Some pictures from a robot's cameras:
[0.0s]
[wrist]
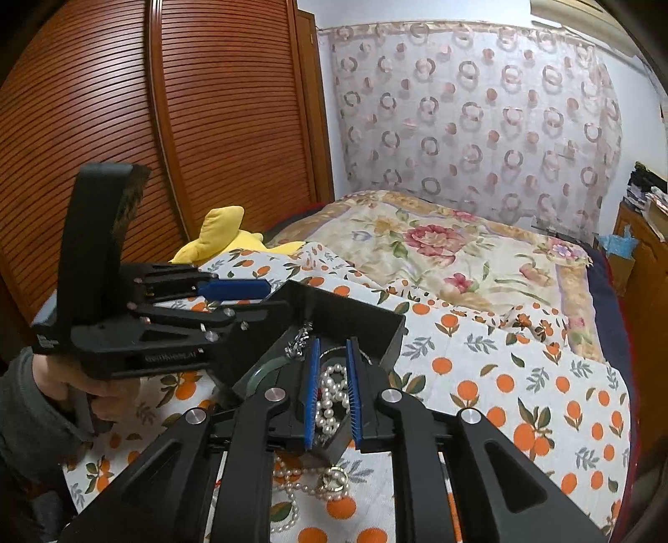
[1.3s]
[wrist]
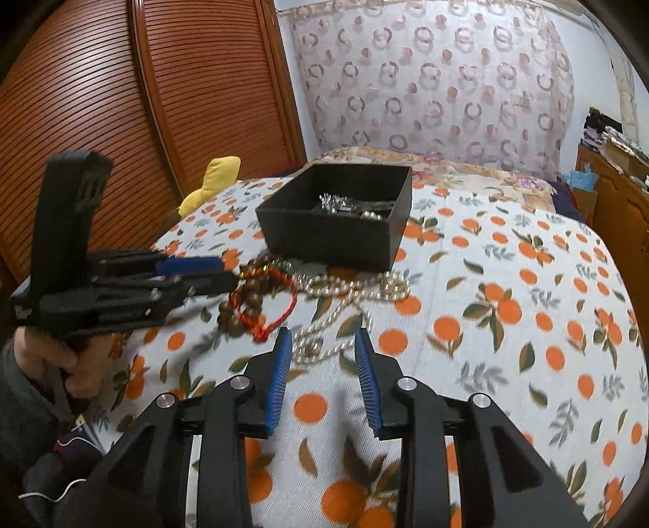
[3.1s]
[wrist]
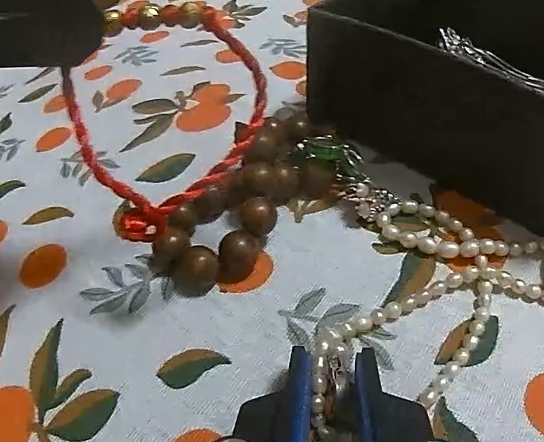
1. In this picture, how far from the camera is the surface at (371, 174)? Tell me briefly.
Estimated at 18.6 cm.
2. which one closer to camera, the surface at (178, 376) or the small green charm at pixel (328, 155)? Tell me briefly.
Closer: the surface at (178, 376)
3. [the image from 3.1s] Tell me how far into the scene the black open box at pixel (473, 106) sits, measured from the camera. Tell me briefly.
I'd estimate 14.5 cm.
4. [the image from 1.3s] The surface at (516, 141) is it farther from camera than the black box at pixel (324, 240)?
yes
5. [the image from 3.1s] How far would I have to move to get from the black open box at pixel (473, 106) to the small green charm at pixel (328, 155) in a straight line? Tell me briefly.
~5.6 cm
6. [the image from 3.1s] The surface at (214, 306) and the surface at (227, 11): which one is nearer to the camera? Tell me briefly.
The surface at (214, 306).
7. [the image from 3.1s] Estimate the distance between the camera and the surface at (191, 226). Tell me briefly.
Maybe 16.4 cm.
